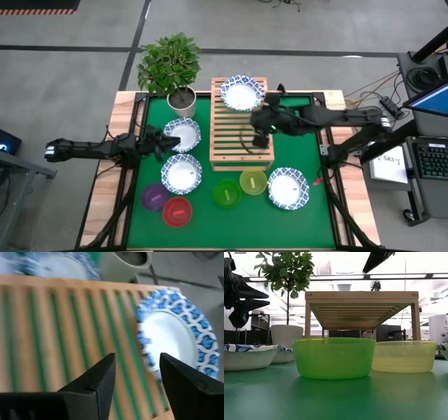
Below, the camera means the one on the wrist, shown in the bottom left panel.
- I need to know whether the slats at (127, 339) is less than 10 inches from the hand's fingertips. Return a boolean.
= True
